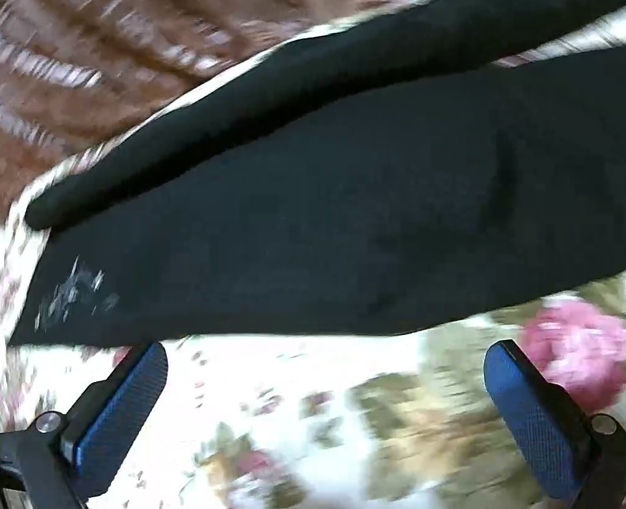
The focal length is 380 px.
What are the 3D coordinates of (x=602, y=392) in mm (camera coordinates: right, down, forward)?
(115, 59, 112)

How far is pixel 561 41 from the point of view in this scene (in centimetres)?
23.0

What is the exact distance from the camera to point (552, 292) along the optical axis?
5.80 inches

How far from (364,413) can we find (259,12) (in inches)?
18.37

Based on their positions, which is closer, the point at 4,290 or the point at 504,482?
the point at 504,482

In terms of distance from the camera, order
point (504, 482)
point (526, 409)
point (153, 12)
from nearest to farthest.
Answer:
1. point (526, 409)
2. point (504, 482)
3. point (153, 12)

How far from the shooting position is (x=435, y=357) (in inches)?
6.33

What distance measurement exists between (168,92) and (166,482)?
52.7 centimetres

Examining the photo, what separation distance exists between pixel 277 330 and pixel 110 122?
1.733 feet

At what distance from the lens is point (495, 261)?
16.9 centimetres

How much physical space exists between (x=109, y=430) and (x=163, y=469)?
0.159m

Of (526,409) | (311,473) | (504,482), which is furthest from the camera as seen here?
(311,473)

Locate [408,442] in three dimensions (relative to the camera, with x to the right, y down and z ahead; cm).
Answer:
(4.0, 8.1, 14.4)

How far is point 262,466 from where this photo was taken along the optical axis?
17.0cm

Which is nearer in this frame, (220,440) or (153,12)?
(220,440)

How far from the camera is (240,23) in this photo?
41.4cm

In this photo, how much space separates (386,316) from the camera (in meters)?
0.183

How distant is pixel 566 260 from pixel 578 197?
0.039m

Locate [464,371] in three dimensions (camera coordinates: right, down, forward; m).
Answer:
(0.065, 0.052, 0.150)

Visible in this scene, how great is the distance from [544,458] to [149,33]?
57.4 cm

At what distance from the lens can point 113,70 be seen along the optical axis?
459 millimetres

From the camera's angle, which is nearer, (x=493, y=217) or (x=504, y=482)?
(x=504, y=482)

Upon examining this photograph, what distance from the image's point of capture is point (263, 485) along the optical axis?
16.3cm
